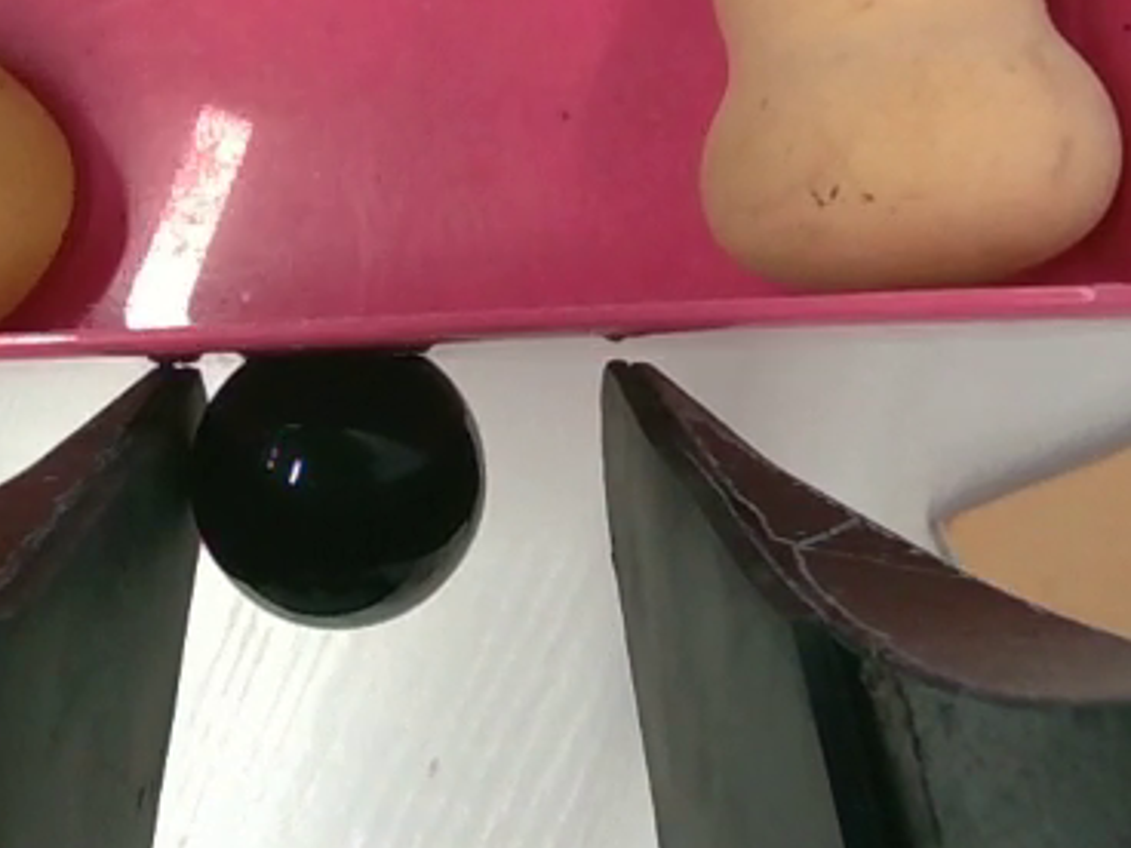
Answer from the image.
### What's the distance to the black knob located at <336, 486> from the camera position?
0.121 m

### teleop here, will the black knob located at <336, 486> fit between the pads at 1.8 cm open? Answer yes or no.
no

